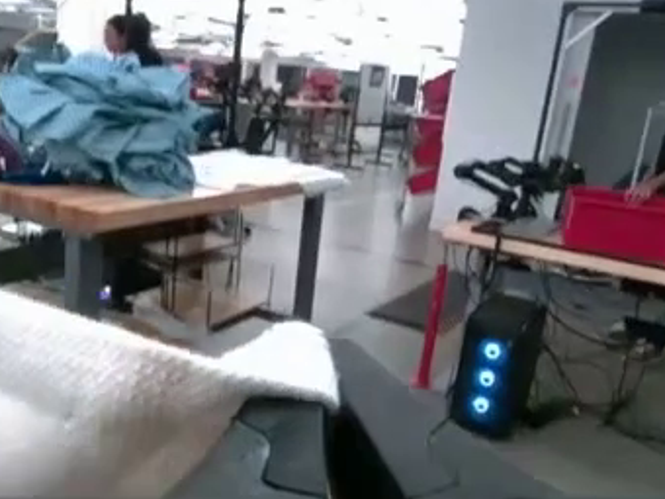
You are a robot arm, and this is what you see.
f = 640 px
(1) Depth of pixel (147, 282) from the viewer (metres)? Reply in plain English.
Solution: It's roughly 2.40 meters from the lens.
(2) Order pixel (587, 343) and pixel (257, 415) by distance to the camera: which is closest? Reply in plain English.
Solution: That's pixel (257, 415).
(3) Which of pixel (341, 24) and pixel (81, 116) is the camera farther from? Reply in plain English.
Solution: Pixel (341, 24), I'd say.
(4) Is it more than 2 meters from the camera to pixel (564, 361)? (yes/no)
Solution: yes
